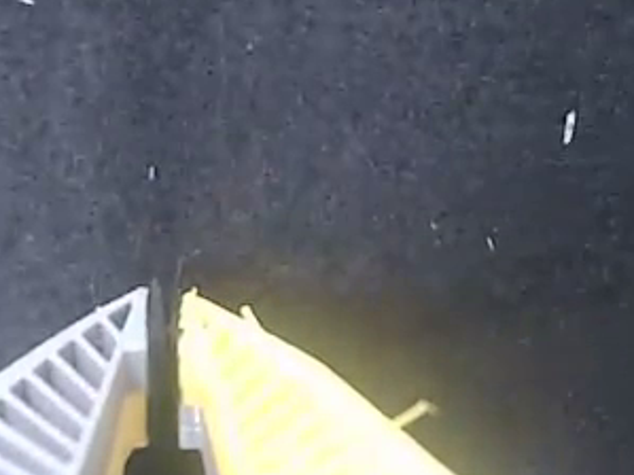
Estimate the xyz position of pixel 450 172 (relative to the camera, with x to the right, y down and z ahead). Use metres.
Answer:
(0.018, -0.009, 0.134)

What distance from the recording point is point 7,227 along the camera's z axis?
13.0cm

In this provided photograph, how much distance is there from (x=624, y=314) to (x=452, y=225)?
0.026 m

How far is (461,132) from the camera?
0.134 meters

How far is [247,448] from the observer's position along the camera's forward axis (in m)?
0.099

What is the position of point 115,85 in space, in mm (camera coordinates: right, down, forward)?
(-28, -21, 130)

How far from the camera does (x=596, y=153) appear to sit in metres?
0.136

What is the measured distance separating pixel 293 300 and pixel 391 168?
0.023 metres

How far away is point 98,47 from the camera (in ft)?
0.425

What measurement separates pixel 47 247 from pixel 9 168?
0.039 ft

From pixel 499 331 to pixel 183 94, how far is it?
0.054m

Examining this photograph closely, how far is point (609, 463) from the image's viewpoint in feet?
0.453

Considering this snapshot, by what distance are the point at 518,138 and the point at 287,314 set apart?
0.040 meters

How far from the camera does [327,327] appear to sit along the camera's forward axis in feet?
0.440

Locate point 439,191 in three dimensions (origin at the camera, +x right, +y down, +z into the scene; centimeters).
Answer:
(1.7, -0.6, 13.4)

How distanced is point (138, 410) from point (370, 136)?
0.157 ft

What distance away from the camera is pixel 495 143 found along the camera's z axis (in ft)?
0.442

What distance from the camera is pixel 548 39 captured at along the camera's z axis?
0.441ft
